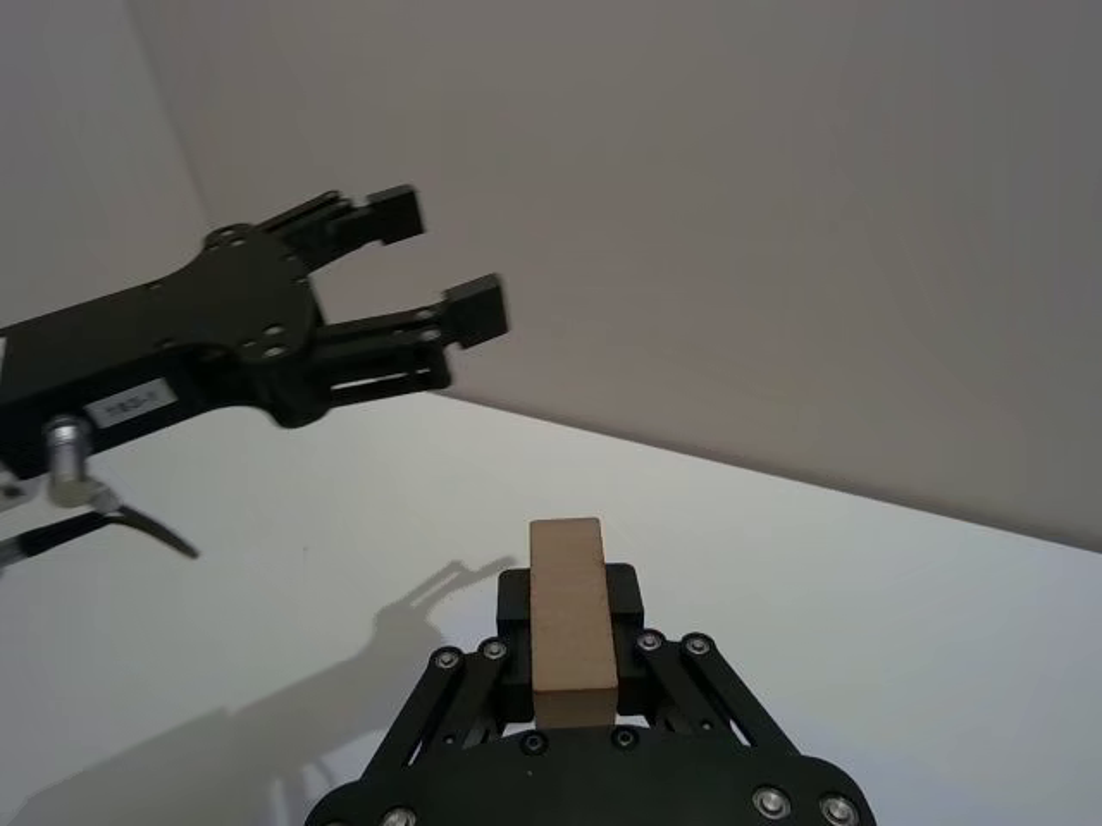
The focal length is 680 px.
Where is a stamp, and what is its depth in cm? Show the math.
Position in the image: (565, 620)
Edges: (530, 624), (611, 620)
Size in pixels = sqrt((611 - 530)^2 + (624 - 620)^2) = 81 px
True size: about 1.8 cm
Distance from the camera = focal length * true size / size in pixels = 680 * 1.8 / 81 = 15.1 cm
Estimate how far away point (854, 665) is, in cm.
32.2
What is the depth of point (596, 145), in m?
0.405
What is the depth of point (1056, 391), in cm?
33.4
